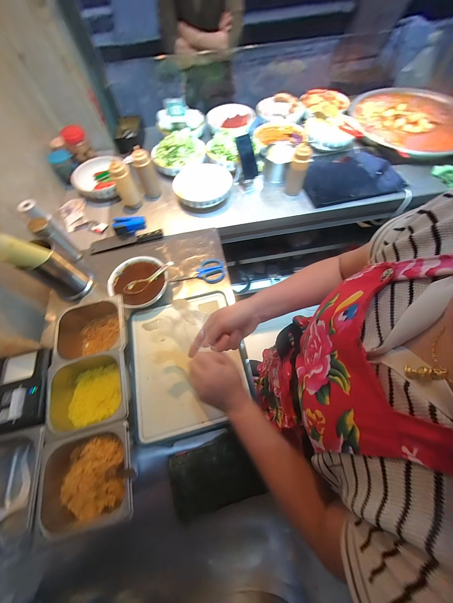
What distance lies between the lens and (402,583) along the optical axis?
15.4cm

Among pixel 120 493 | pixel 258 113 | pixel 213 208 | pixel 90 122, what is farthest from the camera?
pixel 258 113

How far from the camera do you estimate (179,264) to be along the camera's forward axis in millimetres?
726

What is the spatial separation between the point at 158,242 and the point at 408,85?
1705 mm

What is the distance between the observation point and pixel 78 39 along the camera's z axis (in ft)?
2.850

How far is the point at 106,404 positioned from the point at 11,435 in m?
0.181

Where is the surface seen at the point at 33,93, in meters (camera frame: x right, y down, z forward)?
(-0.734, -0.791, 0.791)

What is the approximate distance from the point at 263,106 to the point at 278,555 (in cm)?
164.6

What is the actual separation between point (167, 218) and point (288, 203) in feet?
1.643

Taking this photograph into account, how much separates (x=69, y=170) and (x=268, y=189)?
2.810 feet

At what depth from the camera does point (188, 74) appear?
110.2cm

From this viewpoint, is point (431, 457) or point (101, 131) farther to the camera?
point (101, 131)

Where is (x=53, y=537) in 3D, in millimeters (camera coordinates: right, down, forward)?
(-306, 417, 367)

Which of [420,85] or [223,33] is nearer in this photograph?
[223,33]

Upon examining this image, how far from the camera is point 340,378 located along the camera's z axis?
230 mm

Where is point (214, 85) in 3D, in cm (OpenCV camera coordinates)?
(-6.2, -113.4, 109.3)

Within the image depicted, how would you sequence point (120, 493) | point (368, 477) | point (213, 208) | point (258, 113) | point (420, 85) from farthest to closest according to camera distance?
point (420, 85)
point (258, 113)
point (213, 208)
point (120, 493)
point (368, 477)

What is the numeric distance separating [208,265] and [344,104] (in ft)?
3.842

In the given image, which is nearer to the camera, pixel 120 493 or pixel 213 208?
pixel 120 493

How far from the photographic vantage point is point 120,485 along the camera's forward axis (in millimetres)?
438

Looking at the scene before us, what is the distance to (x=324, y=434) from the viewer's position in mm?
230

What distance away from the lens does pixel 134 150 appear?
0.753m

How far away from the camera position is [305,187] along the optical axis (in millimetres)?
840
